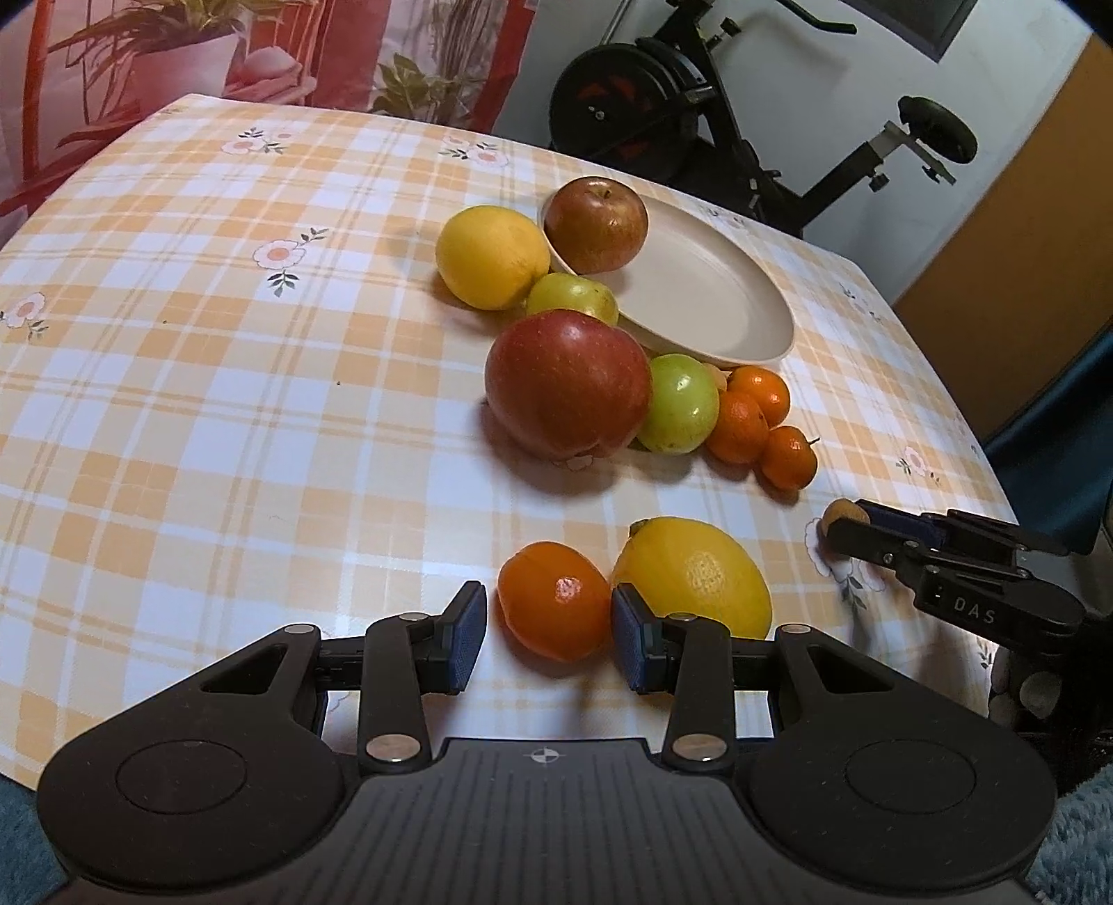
Which is further off, the lemon at (492, 253) or the orange at (554, 598)?
the lemon
Let's figure out how wide the orange at (554, 598) is.
3.9 cm
Estimate how far the large red apple at (570, 384) lies from the orange at (554, 598) in the physical scene.
8.2 cm
Before the grasp: does the large red apple at (570, 384) fit within a 3 cm grip aperture?
no
